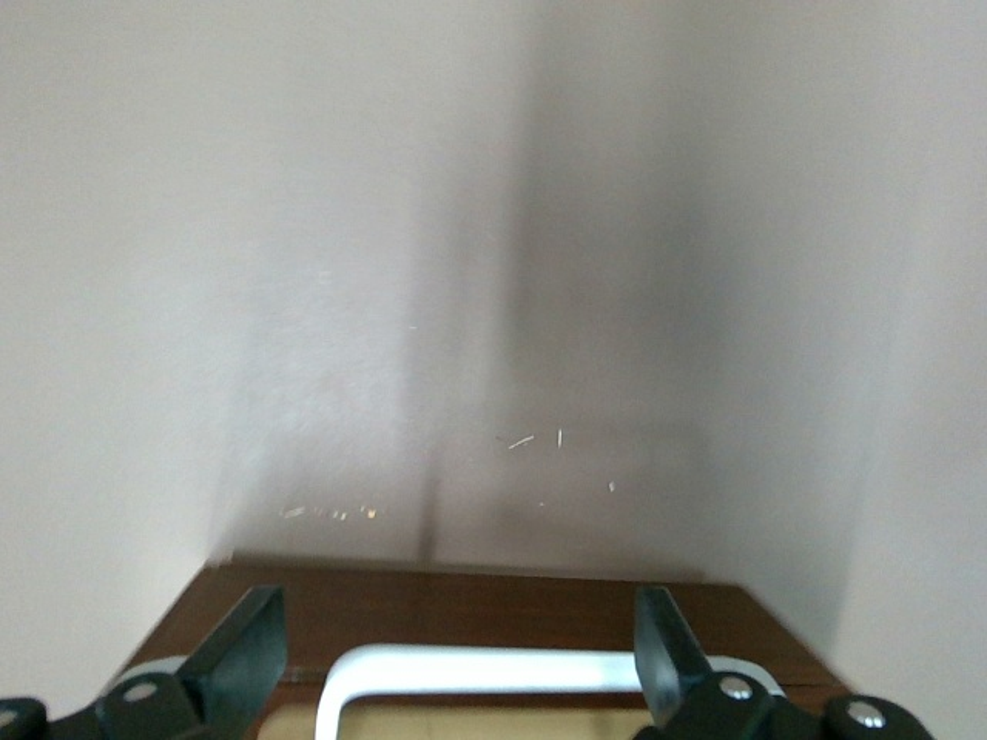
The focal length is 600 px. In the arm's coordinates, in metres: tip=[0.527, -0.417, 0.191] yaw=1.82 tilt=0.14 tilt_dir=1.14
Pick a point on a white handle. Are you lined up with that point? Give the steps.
White handle: at (509, 672)
Where the gripper would land: (444, 423)
Offset right in the picture ≈ 0.020 m
Offset up in the picture ≈ -0.063 m
Picture right, in the arm's axes = (cos(yaw), sin(yaw)) = (cos(1.82), sin(1.82)) = (-0.247, 0.969)
Picture up, in the arm's axes = (-sin(yaw), cos(yaw)) = (-0.969, -0.247)
Move = offset right × picture right + offset up × picture up = 0.020 × (-0.247, 0.969) + (-0.063) × (-0.969, -0.247) = (0.056, 0.035) m
New position = tip + move = (0.527, -0.417) + (0.056, 0.035) = (0.583, -0.382) m
Distance to move = √(0.056² + 0.035²) = 0.066 m
Lined up (within 0.02 m)? 0.066 ≥ 0.02, so no
